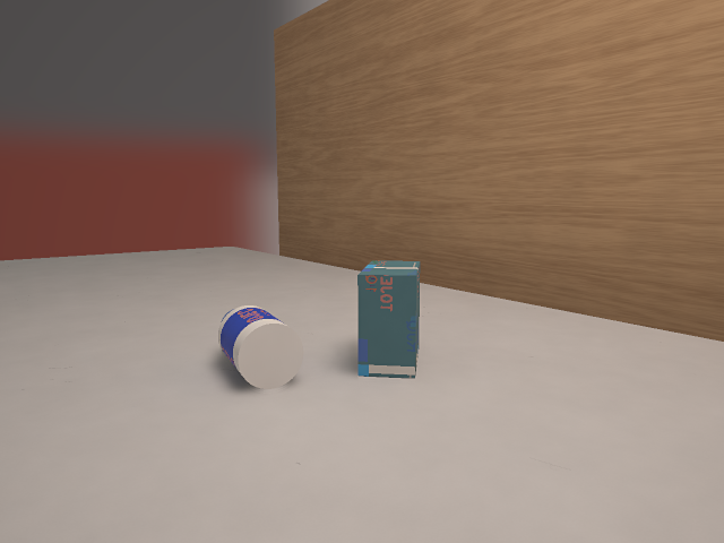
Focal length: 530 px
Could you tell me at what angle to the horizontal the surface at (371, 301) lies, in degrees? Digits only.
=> 90
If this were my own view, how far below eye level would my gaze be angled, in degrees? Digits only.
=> 8
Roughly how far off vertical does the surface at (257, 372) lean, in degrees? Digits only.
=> 0
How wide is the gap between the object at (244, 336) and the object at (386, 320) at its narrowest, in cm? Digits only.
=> 4.0
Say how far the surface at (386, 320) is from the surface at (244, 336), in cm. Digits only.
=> 9.9
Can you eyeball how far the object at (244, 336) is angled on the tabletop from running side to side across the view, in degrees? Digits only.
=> 64
